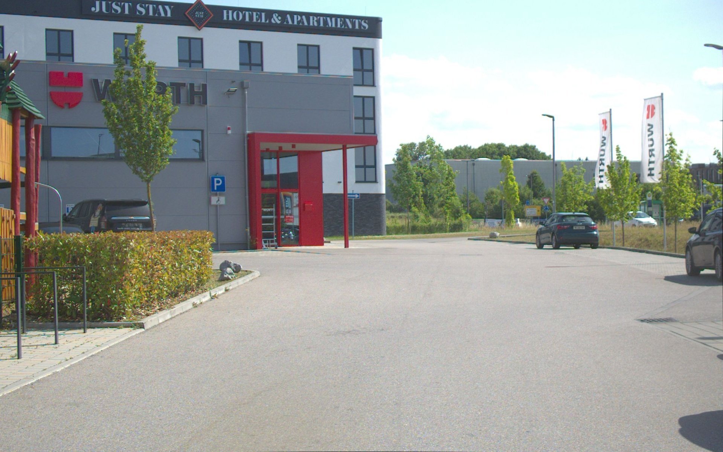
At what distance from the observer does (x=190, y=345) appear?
14286 mm

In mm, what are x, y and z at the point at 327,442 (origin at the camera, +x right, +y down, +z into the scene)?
(-199, 1396, 8200)

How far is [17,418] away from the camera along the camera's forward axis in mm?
9090

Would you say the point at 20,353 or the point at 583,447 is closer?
the point at 583,447

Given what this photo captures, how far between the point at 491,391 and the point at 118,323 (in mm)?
6754

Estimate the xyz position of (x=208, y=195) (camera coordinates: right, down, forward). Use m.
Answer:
(-5.56, -0.95, 47.76)

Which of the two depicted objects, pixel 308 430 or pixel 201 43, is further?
pixel 201 43

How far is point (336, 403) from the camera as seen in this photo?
9.85 meters

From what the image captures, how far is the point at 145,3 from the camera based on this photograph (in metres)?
77.8

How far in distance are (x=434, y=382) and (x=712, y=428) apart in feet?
9.61

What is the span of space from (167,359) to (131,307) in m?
3.57

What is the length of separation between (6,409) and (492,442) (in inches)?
144

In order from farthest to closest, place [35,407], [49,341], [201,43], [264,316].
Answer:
[201,43], [264,316], [49,341], [35,407]

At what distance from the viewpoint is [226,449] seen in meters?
8.01

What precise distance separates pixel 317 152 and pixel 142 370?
42.6 meters

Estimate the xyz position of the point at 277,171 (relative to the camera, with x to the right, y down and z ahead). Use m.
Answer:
(-3.65, -2.24, 57.66)

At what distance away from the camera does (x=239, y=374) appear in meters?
11.6

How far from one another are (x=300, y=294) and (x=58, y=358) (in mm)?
10316

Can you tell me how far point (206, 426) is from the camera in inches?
347

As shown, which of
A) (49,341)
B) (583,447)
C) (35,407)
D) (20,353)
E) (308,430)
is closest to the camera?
(583,447)

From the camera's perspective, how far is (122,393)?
1041cm

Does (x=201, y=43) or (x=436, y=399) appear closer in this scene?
(x=436, y=399)

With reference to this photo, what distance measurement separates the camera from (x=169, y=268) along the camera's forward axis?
60.4ft
